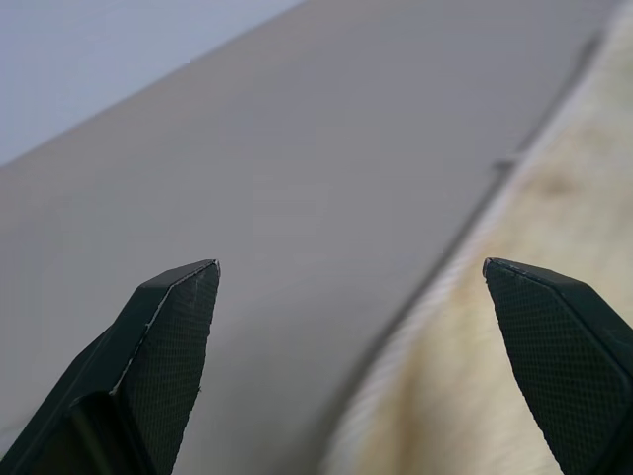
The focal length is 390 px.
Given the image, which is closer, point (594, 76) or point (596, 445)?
point (596, 445)

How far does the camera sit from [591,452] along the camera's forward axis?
0.210ft

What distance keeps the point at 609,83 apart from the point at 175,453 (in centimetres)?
34.0

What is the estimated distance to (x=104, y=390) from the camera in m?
0.057

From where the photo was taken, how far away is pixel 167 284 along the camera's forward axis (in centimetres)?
7.8

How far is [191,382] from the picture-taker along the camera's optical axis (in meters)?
0.083

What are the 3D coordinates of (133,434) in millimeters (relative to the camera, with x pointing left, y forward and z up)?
(29, 61, -31)

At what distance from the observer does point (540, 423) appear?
78mm

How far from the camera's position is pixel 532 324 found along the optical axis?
0.082m

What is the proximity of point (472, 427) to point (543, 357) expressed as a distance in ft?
0.248

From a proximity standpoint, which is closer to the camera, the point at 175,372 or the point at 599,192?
the point at 175,372

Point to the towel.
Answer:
(496, 395)

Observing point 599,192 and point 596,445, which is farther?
point 599,192

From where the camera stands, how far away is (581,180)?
0.210 metres

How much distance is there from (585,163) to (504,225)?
0.070 meters

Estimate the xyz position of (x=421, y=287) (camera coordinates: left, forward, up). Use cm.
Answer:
(-5.2, 19.5, -2.4)

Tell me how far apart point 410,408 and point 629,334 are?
10.4cm

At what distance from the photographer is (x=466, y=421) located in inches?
5.55
